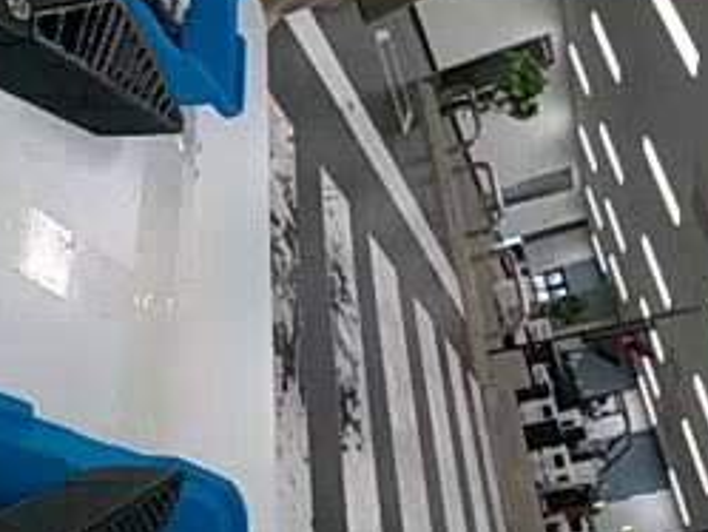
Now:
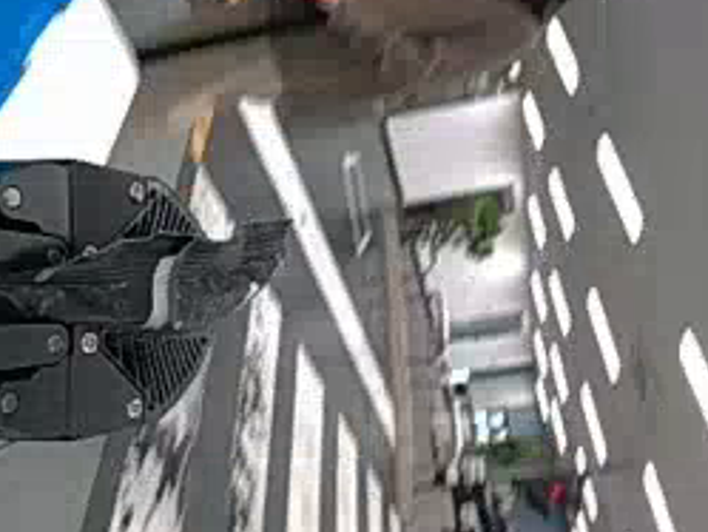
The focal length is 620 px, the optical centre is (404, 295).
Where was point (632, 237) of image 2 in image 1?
[692, 71]
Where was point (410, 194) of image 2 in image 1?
[443, 61]
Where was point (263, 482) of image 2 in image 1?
[361, 362]
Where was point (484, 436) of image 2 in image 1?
[545, 297]
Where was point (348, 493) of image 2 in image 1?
[432, 363]
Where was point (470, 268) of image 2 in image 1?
[515, 131]
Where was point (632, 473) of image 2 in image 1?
[700, 313]
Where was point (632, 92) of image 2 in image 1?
out of view
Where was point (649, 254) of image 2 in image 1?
[706, 87]
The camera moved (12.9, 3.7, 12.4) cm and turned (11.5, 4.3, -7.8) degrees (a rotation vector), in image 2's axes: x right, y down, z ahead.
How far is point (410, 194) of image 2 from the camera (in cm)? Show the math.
Same point in image 1: (443, 61)
Lens distortion: small
Without the rotation = (443, 61) rotated by (-11.5, -4.3, 7.8) degrees = (417, 199)
Disparity in x = 417 - 410 = 7 px, too small to triangulate
Depth ~ 981.3 cm
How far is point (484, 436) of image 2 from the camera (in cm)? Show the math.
Same point in image 1: (545, 297)
Lens distortion: small
Without the rotation = (545, 297) rotated by (-11.5, -4.3, 7.8) degrees = (489, 438)
Disparity in x = 489 - 484 = 5 px, too small to triangulate
Depth ~ 1175.0 cm
